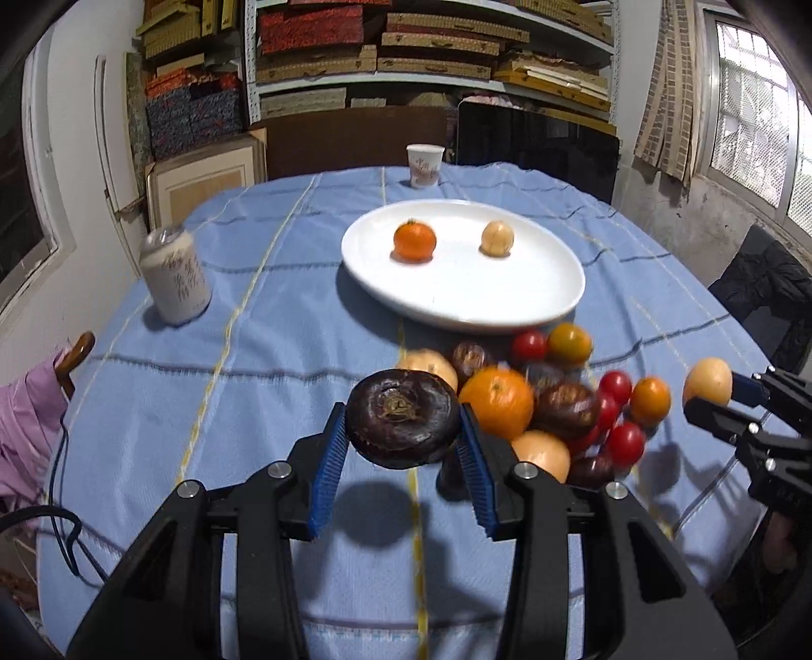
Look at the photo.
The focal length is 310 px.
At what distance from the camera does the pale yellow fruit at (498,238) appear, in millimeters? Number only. 330
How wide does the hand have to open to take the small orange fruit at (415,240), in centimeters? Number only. 4.6
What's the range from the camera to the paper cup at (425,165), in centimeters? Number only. 52.6
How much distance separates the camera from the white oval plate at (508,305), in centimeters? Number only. 28.1
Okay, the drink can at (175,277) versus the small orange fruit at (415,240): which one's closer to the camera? drink can
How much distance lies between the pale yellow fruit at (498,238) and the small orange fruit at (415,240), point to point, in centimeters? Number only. 9.8
